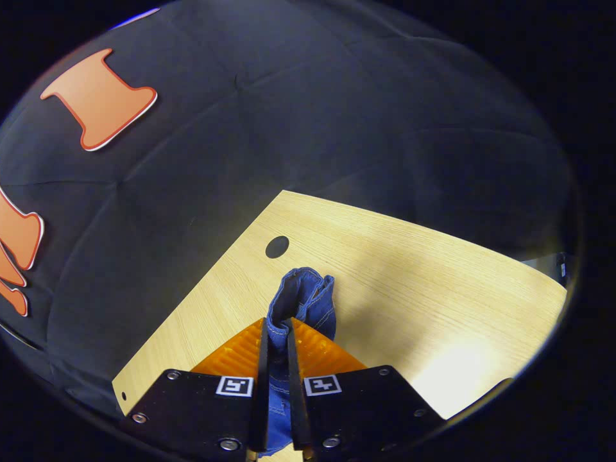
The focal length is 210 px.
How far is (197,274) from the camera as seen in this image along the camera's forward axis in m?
0.680

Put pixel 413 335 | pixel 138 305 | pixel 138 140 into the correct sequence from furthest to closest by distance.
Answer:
1. pixel 138 305
2. pixel 138 140
3. pixel 413 335

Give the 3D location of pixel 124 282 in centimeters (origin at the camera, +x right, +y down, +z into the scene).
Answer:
(-64.6, 21.3, 49.0)

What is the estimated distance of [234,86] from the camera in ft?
1.483

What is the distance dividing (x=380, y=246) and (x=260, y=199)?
51.4cm

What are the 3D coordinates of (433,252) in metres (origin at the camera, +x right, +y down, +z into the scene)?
(0.210, 0.037, 0.293)

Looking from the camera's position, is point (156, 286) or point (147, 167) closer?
point (147, 167)

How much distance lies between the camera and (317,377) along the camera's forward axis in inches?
2.47

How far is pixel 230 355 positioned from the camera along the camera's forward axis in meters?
0.080

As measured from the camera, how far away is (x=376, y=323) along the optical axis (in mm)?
269

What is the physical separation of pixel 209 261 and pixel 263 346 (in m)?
0.698

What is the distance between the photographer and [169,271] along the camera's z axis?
1.989ft

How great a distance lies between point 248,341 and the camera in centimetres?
9.9

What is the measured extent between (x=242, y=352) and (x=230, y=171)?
25.74 inches

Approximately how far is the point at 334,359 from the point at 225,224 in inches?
27.24

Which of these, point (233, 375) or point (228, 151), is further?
point (228, 151)

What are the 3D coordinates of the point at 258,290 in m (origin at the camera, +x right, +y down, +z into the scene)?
(-0.111, 0.158, 0.451)

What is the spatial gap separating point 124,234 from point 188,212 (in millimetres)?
238

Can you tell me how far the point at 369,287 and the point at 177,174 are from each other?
613 mm

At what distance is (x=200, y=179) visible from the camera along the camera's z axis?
0.571 metres

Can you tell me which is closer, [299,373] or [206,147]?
[299,373]

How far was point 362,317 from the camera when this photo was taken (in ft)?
0.947

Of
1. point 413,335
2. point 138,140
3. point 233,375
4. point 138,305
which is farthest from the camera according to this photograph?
point 138,305
